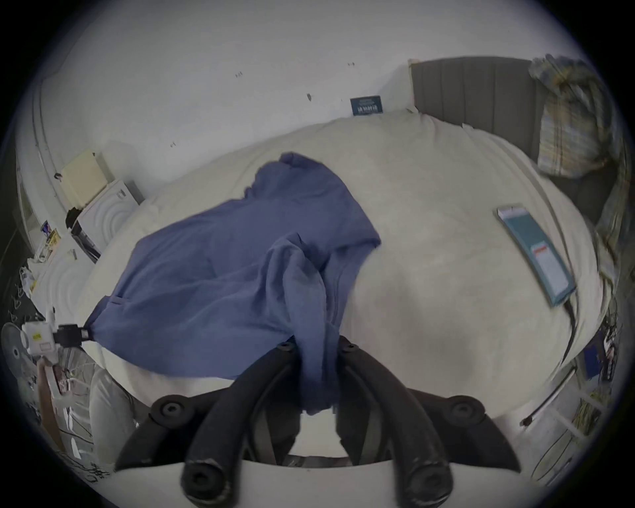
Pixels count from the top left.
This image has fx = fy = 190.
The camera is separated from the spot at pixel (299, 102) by thirty-three inches.
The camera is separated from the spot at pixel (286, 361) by three inches.
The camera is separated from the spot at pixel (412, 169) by twelve inches.
